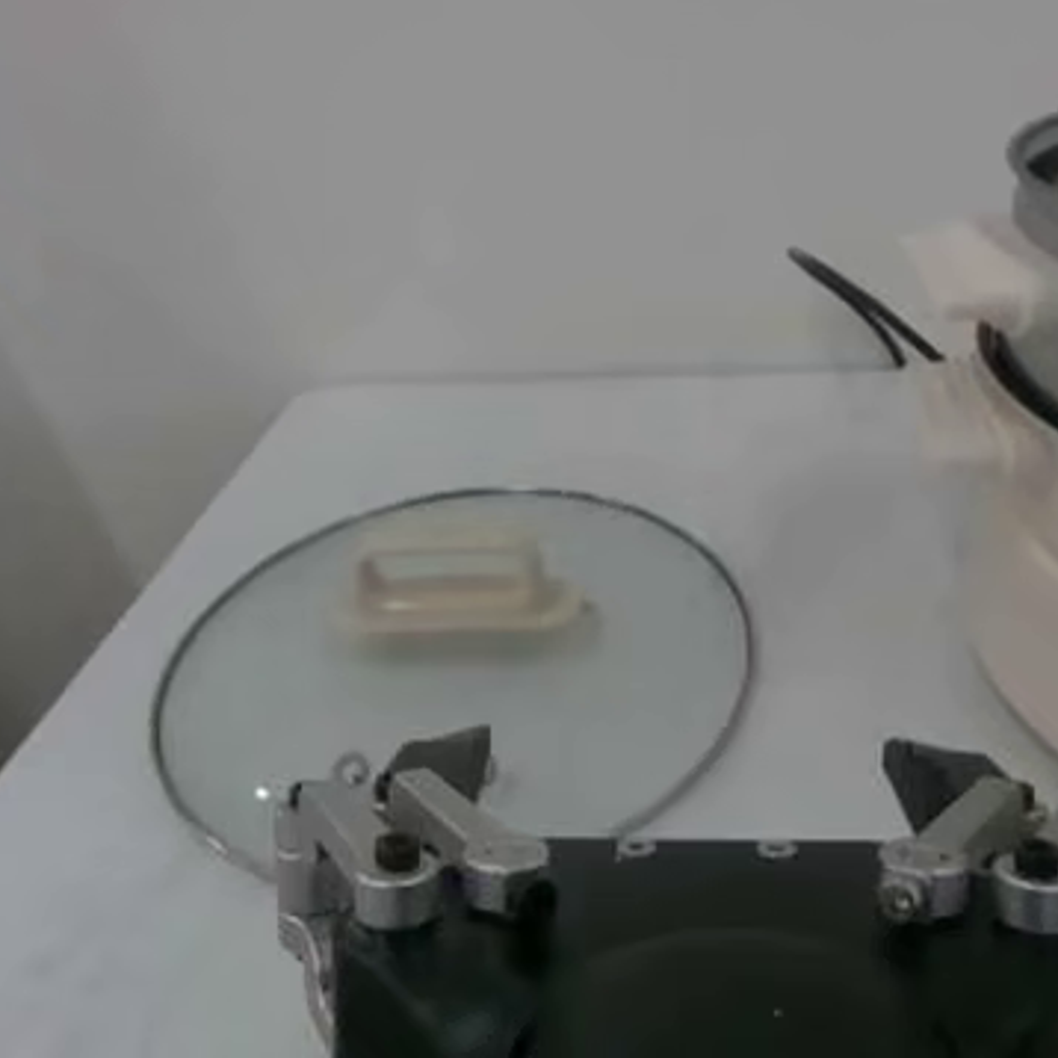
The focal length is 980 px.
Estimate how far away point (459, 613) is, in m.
0.443
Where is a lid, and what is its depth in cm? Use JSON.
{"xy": [530, 613], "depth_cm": 44.5}
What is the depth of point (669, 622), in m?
0.474
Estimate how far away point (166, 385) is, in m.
0.747
